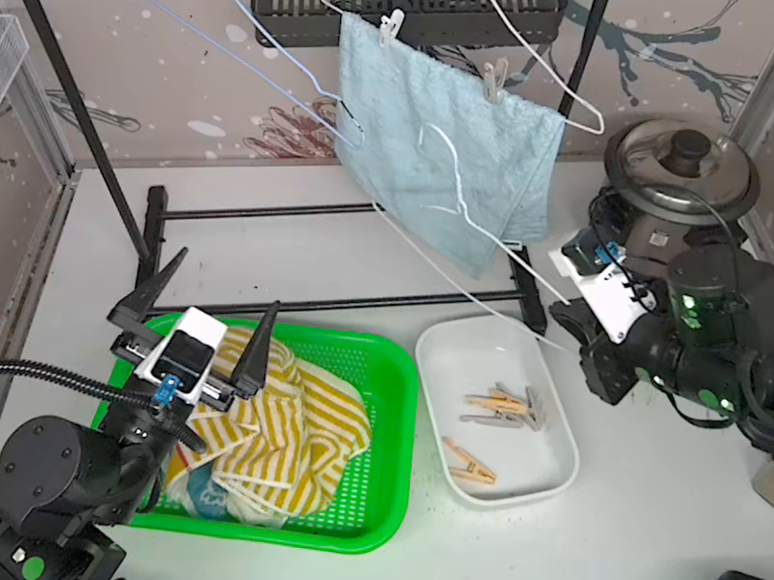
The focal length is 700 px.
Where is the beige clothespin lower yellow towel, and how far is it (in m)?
(472, 469), 0.877 m
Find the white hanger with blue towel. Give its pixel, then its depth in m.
(599, 127), 0.732 m
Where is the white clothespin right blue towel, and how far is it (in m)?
(494, 78), 0.763 m
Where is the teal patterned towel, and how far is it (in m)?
(201, 479), 0.860 m
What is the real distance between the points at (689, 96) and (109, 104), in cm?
98.5
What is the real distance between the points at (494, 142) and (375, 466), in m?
0.43
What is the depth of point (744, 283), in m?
0.46
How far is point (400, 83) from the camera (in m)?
0.88
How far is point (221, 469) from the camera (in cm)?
81.0
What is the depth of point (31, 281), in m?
1.15
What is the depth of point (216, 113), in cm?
122.4
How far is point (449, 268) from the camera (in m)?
1.04
